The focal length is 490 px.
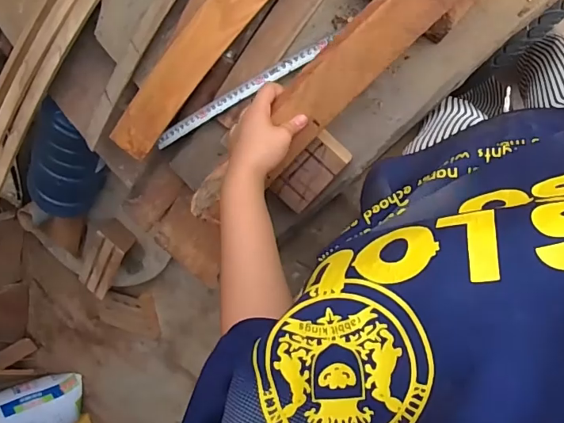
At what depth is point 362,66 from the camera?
1.818 feet

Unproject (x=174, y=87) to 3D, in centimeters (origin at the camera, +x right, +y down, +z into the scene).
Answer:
(-15.3, -16.4, 64.6)

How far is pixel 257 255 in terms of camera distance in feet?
1.62

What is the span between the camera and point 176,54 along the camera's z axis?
2.071 ft

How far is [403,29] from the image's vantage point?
517mm

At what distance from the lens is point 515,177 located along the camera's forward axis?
0.25 metres

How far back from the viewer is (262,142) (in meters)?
0.54

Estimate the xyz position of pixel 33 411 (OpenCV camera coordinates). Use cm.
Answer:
(-142.5, 104.7, 225.3)

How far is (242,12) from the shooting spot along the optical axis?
59.6 centimetres

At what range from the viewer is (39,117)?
1.38 metres

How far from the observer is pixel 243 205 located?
0.51 meters

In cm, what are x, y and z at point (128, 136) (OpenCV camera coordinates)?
(-23.0, -10.6, 68.8)
